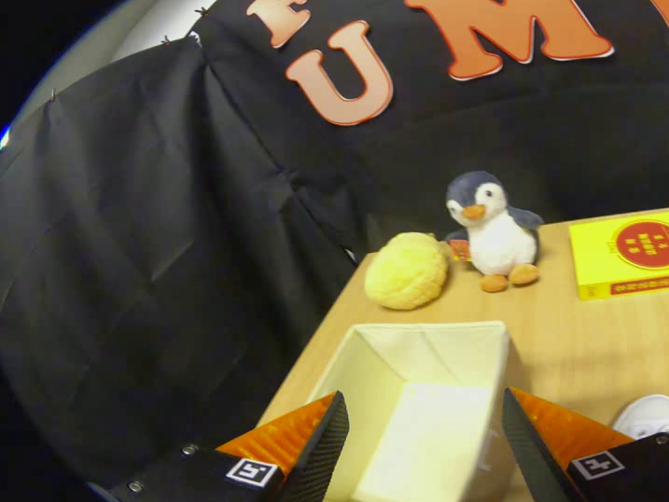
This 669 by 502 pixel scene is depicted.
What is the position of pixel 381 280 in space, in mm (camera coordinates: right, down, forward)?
(82, 60, 541)

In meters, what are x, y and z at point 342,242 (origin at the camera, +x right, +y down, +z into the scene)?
(0.028, -0.036, 1.077)

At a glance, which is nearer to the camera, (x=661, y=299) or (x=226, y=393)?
(x=661, y=299)

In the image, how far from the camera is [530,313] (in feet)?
1.25

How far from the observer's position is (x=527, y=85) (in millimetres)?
446

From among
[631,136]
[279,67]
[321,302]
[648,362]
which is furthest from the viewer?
[321,302]

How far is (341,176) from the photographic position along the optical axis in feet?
3.06

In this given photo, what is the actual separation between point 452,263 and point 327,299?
58.4 cm

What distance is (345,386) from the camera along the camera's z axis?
328 mm

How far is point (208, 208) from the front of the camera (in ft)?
3.04

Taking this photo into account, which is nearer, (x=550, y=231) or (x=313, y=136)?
(x=550, y=231)

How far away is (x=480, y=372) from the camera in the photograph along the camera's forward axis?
0.29 metres

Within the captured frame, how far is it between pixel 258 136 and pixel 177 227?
17.14 inches

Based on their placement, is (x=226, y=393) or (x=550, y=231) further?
(x=226, y=393)

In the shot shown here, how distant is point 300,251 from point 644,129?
1.07 meters

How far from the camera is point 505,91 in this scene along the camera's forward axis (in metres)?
0.49

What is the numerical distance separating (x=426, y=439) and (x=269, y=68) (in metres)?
1.11

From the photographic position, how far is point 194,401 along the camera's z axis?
0.78 meters

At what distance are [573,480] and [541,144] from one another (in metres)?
0.69

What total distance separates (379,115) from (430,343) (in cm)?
66.1

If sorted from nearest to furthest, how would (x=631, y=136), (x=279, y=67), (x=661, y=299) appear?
(x=661, y=299) < (x=631, y=136) < (x=279, y=67)

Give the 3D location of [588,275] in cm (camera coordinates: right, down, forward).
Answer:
(35.8, 3.6, 32.7)

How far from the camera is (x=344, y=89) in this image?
2.350 feet
